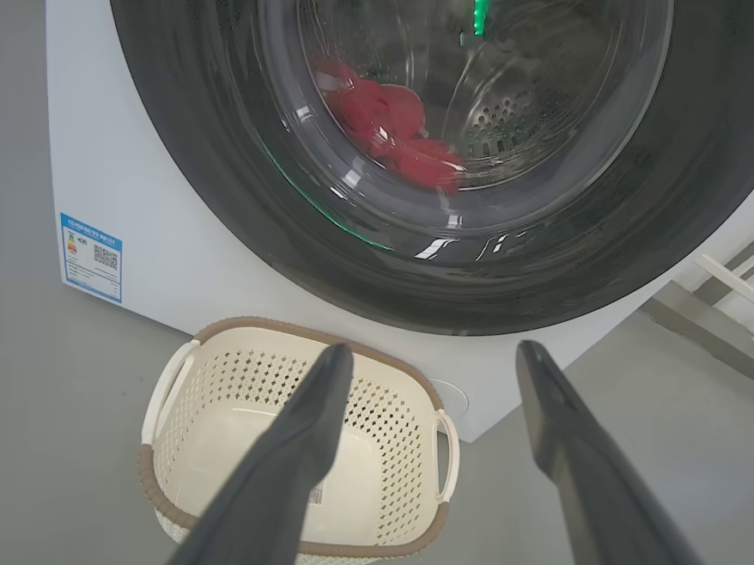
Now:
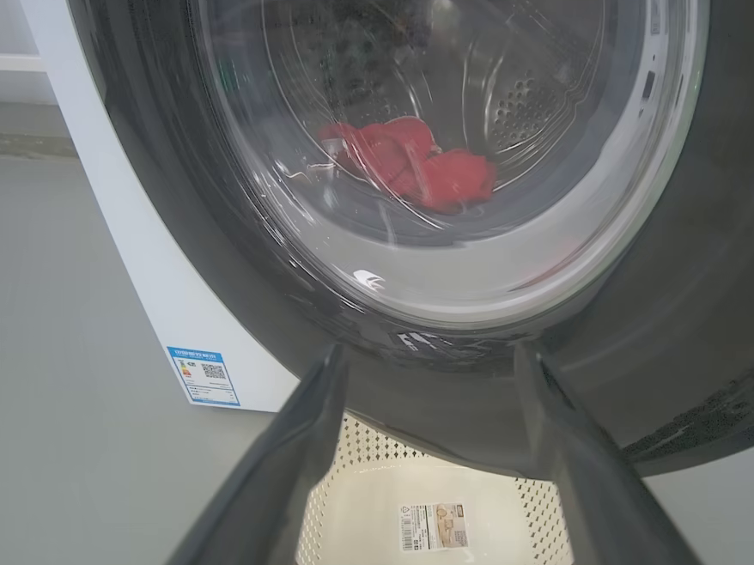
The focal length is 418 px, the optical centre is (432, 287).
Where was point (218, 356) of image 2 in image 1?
[118, 244]
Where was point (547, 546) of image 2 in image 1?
[394, 519]
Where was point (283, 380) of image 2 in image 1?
[183, 293]
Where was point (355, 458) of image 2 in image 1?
[234, 393]
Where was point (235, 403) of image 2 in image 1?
[116, 298]
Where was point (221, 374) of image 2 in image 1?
[114, 264]
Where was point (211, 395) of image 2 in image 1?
[91, 281]
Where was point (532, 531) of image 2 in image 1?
[385, 504]
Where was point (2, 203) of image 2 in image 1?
out of view
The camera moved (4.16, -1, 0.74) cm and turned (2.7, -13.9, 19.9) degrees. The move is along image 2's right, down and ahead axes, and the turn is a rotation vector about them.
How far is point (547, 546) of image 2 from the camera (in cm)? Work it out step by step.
In image 1: (394, 519)
Lens distortion: small
With the camera's turn undone = (394, 519) rotated by (-2.7, 13.9, -19.9) degrees = (585, 534)
Shift in x = 585 - 547 = 38 px
Pixels from centre = 585 - 432 = 153 px
Depth = (focal length * move right - pixels from centre * move ahead) / shift = (418 * 4.16 - 153 * 0.74) / 38 = (1738.88 - 113.22) / 38 = 1625.66 / 38 = 42.8 cm
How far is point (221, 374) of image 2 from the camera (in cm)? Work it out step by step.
In image 1: (114, 264)
Lens distortion: too large to triangulate
Depth by eye: about 51.5 cm
